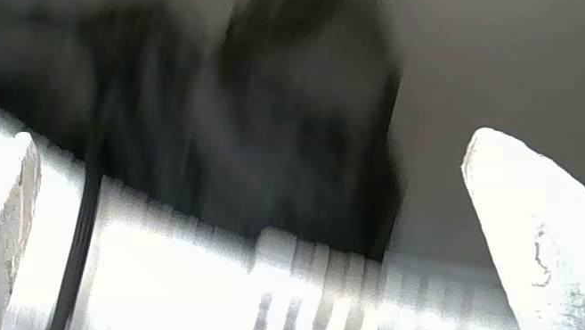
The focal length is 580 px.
Q1. Estimate the distance between the camera and the garment at pixel (239,124). Use centimeters. Roughly is fine. Digits only.
A1. 26

Q2. Can you measure point (150,243) to the garment at pixel (239,124)? Use centimeters. Roughly is fine. Digits only.
A2. 9

Q3. Between point (324,43) and point (90,255), what's closest to the camera?
A3. point (90,255)

Q4. Say the depth of point (180,48). Use centimeters. Roughly is fine. Digits only.
A4. 28

Q5. Looking at this photo, what's the depth of point (240,68)? Use centimeters. Roughly is fine. Digits only.
A5. 29

Q6. Let me know the depth of point (280,74). Use centimeters. Roughly is fine. Digits only.
A6. 30

